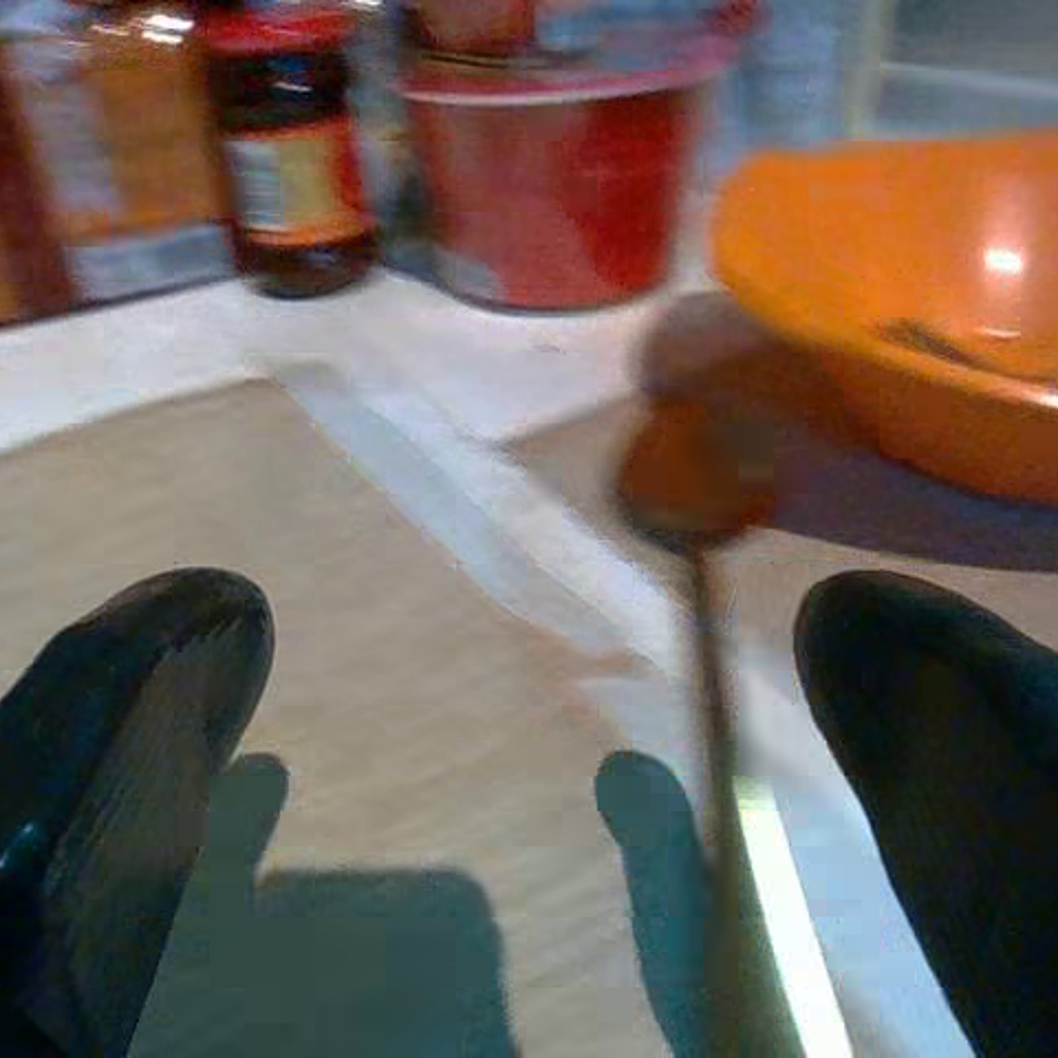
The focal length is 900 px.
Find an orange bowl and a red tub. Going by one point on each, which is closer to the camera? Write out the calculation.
Orange bowl: pixel (973, 281), depth ≈ 29.5 cm
Red tub: pixel (552, 164), depth ≈ 32.8 cm
Depths: 29.5 < 32.8
Closer: orange bowl
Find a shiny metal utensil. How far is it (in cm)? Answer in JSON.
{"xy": [708, 508], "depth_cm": 23.8}
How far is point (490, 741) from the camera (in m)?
0.185
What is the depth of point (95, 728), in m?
0.065
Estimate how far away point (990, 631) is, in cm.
7.8
